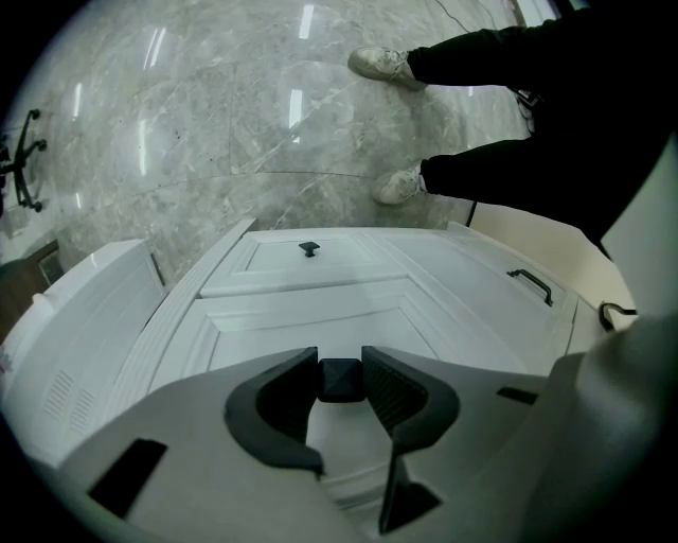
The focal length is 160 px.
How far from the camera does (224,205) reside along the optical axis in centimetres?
45.6

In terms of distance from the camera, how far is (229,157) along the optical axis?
1.266ft

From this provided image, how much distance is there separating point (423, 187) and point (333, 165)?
317 mm

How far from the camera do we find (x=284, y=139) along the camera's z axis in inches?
16.02

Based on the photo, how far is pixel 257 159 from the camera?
0.418 m

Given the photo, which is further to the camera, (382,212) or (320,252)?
(382,212)

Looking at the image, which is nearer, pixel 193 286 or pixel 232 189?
pixel 193 286

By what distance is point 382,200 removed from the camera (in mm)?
562

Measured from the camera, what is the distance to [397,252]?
0.309m

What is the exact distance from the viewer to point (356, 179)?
20.94 inches

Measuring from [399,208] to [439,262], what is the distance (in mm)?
424

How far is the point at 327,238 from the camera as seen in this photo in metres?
0.379

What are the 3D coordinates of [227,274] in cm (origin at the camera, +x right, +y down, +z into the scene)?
(-16.4, 0.5, 20.8)

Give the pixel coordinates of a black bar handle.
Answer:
(537, 280)

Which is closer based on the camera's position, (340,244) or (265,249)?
(265,249)

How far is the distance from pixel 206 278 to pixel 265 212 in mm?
389

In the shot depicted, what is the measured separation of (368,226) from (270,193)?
39.0cm

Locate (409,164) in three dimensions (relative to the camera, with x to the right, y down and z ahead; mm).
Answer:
(283, -424, 542)
